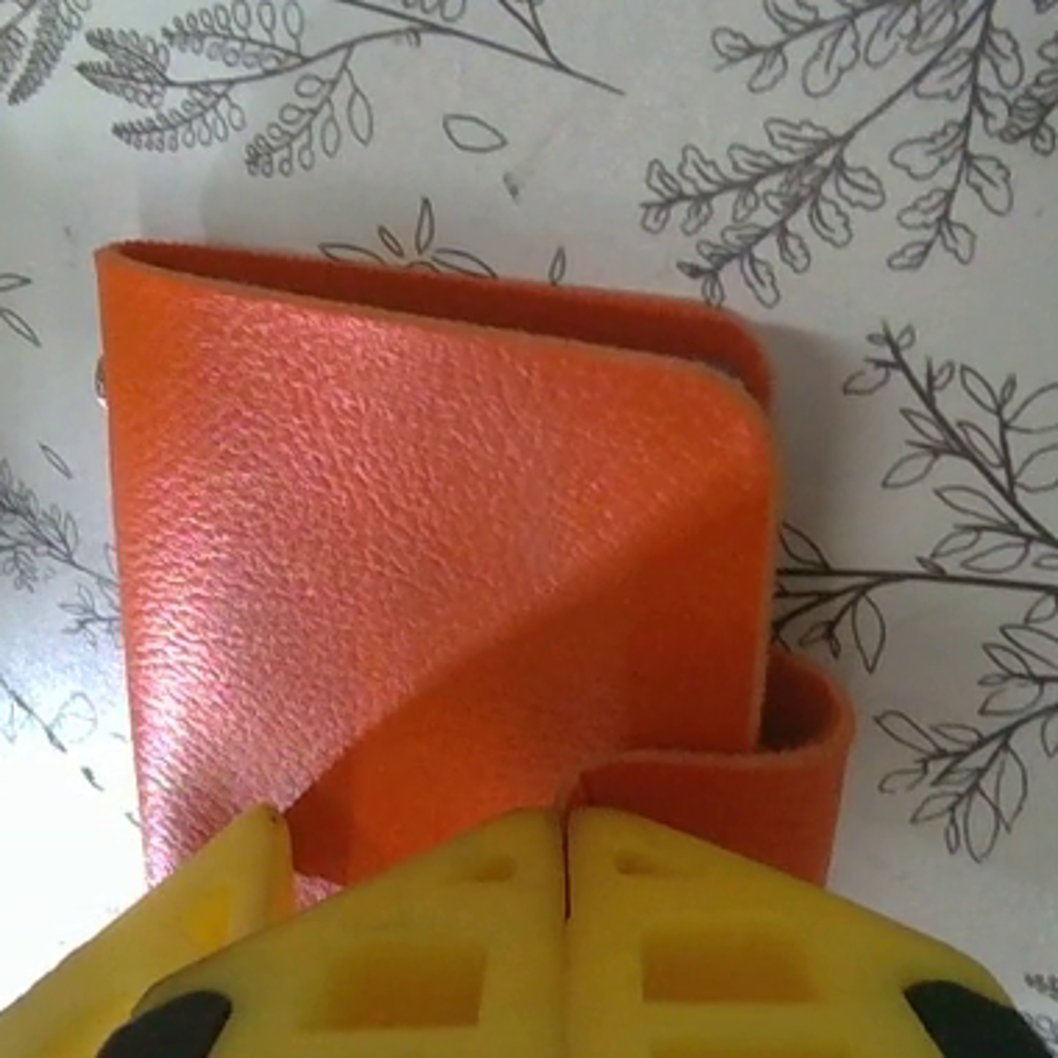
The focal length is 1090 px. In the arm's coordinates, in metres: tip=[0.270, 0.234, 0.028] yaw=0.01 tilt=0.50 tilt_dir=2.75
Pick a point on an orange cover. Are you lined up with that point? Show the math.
Orange cover: at (446, 522)
Spot straight below the gripper: (645, 760)
Gap right in the image ≈ -0.013 m
Gap up in the image ≈ 0.028 m
Image right, in the arm's axes = (cos(yaw), sin(yaw)) = (cos(0.01), sin(0.01)) = (1.000, 0.010)
Image up, in the arm's axes = (-sin(yaw), cos(yaw)) = (-0.010, 1.000)
Move = gap right × image right + gap up × image up = -0.013 × (1.000, 0.010) + 0.028 × (-0.010, 1.000) = (-0.013, 0.028) m
New position = tip + move = (0.270, 0.234) + (-0.013, 0.028) = (0.257, 0.262) m
Length of the move = √((-0.013)² + 0.028²) = 0.031 m
Lined up (within 0.02 m)? 0.031 ≥ 0.02, so no
